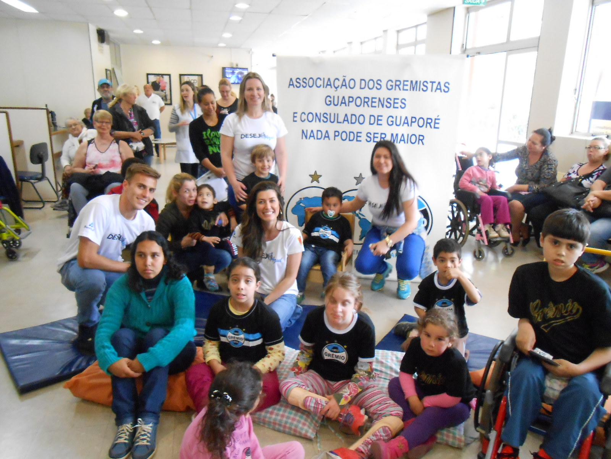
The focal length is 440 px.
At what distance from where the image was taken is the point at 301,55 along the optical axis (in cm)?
339

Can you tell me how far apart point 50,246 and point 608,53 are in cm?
642

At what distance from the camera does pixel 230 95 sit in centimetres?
422

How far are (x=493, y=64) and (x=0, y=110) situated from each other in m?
7.19

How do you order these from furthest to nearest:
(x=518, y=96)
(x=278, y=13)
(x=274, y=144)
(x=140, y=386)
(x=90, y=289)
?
1. (x=278, y=13)
2. (x=518, y=96)
3. (x=274, y=144)
4. (x=90, y=289)
5. (x=140, y=386)

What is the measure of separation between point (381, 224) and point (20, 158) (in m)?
5.00

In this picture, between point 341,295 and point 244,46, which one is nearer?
point 341,295

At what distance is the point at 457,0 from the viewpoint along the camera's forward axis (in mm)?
7188

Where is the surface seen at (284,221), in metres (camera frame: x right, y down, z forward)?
(-0.13, -0.05, 2.73)

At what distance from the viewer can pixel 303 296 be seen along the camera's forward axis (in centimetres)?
310

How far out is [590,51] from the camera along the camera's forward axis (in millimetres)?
5285

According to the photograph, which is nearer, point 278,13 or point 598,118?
point 598,118

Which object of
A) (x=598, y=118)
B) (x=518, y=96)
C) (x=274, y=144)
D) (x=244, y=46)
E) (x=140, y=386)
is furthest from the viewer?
(x=244, y=46)

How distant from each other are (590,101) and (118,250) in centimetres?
559

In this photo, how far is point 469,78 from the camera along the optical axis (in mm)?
8125

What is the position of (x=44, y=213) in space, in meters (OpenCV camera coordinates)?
(-3.18, -0.19, 5.36)

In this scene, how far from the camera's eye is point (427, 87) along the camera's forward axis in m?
3.19

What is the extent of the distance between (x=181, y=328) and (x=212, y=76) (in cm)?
1346

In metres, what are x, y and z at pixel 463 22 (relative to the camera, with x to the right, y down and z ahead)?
(2.83, -3.69, 7.88)

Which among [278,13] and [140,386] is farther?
[278,13]

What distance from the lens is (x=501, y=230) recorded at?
4.31 m

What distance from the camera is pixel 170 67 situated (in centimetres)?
1374

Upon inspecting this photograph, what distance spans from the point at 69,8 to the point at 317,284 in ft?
23.1
